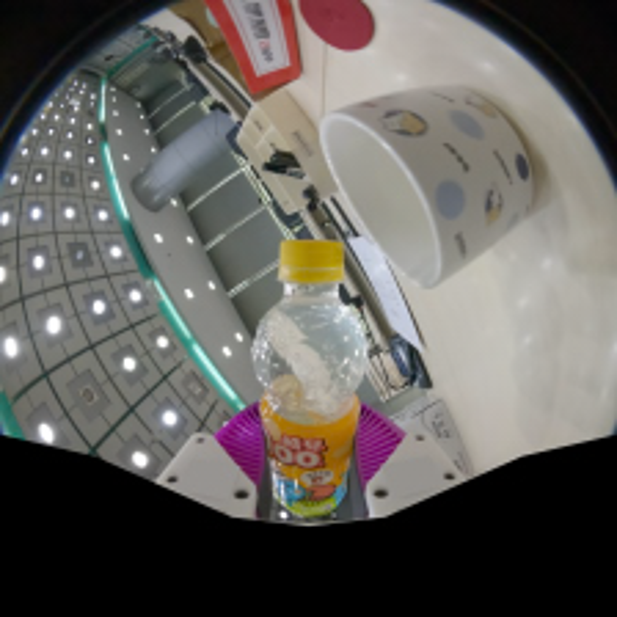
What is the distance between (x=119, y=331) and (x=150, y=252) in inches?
71.83

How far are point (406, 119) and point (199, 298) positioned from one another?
4.657 meters

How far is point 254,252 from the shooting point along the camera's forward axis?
18.006ft

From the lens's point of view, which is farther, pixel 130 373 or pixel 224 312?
pixel 224 312

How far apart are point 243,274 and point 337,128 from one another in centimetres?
572.3

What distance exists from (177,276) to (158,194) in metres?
1.712

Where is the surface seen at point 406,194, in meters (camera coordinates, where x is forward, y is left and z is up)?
(0.129, -0.060, 0.070)

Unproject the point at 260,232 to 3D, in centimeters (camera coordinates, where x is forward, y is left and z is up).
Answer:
(545.2, 115.3, 177.8)

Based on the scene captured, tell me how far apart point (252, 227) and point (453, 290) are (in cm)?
576.5

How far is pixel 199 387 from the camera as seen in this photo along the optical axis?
2.941 meters

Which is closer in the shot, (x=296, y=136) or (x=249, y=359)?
(x=296, y=136)

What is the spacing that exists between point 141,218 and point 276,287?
3.343 metres

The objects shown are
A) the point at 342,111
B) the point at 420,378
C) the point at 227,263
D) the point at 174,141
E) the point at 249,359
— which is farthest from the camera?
the point at 227,263

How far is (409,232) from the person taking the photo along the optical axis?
132 millimetres

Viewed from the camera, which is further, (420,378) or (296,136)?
(420,378)

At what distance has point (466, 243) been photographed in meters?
0.076

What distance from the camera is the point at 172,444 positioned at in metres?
1.898

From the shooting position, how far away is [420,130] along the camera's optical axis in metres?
0.063

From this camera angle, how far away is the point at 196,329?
11.901ft

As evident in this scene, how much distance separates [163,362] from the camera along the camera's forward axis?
2.531 m

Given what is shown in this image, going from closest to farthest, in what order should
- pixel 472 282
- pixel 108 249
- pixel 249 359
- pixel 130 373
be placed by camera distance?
1. pixel 472 282
2. pixel 130 373
3. pixel 108 249
4. pixel 249 359

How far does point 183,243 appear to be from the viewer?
4598 mm

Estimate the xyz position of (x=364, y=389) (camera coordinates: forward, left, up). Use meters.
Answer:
(5.304, -1.309, -1.916)
